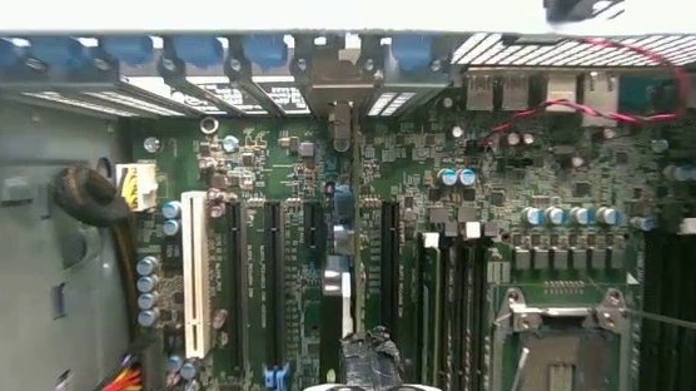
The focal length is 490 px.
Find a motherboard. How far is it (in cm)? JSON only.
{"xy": [467, 241], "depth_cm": 25.5}
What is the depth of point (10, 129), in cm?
17.4
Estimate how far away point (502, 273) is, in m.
0.266
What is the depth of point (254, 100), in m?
0.215
